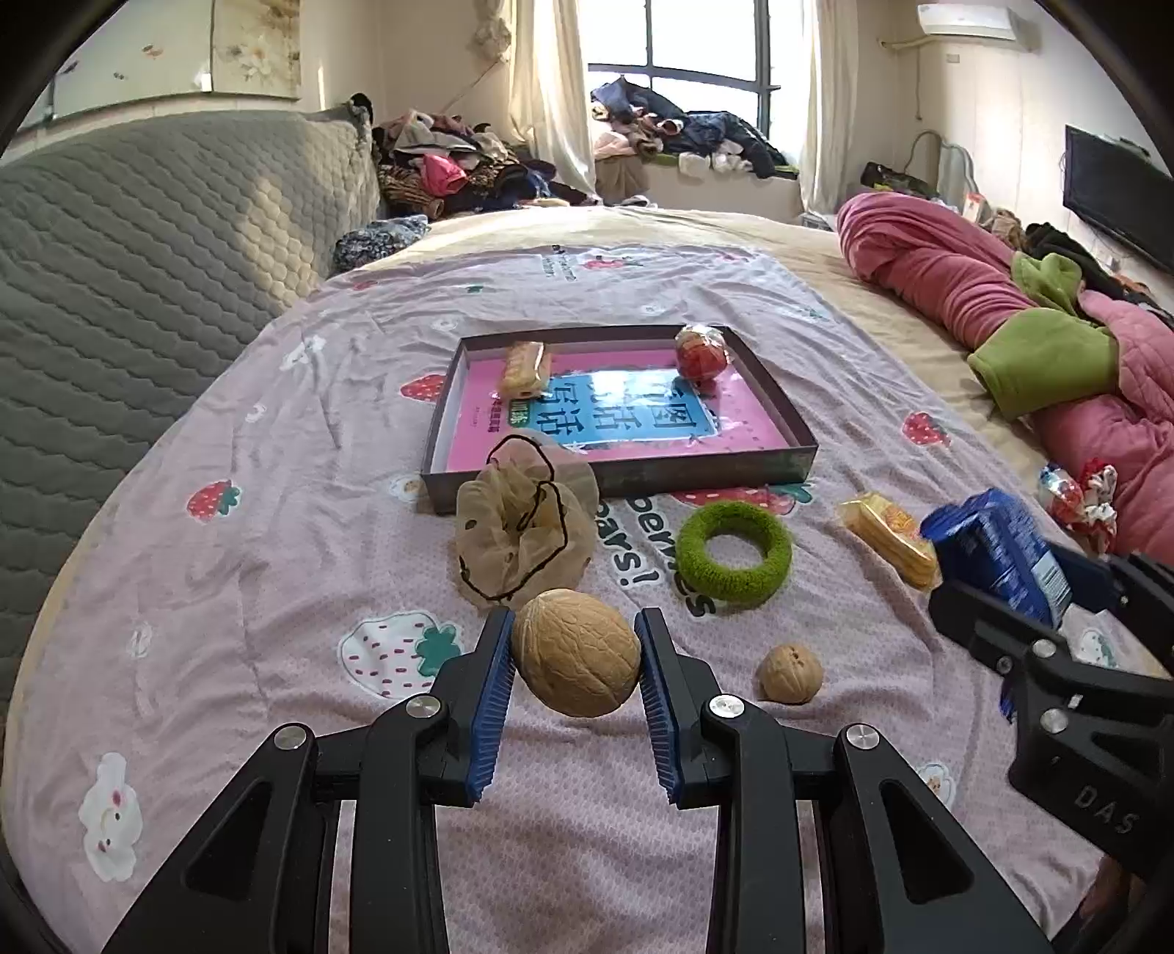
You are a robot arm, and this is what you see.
To close the gap between the yellow snack pack and the beige scrunchie by moving only the beige scrunchie, which way should the arm slide it in the image, left or right? Format: JSON
Answer:
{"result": "right"}
If this photo were rotated 180 degrees, which would then sit nearer the bottom edge, the beige scrunchie or the red wrapped sweet? Format: JSON
Answer:
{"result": "the red wrapped sweet"}
If a printer prints this photo starting from its top edge, which of the red wrapped sweet or the yellow snack pack gets printed first? Format: JSON
Answer:
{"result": "the red wrapped sweet"}
Swiping on a touchscreen showing this image from the yellow snack pack straight over to the red wrapped sweet, would the swipe go left or right? Format: JSON
Answer:
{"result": "left"}
If someone pokes the left side of the red wrapped sweet from the camera's perspective, does it slide closer or farther with respect to the wrapped biscuit? Format: JSON
Answer:
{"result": "farther"}
Assuming identical actual sizes, which would cover fewer pixels: the beige scrunchie or the red wrapped sweet? Format: JSON
Answer:
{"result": "the red wrapped sweet"}
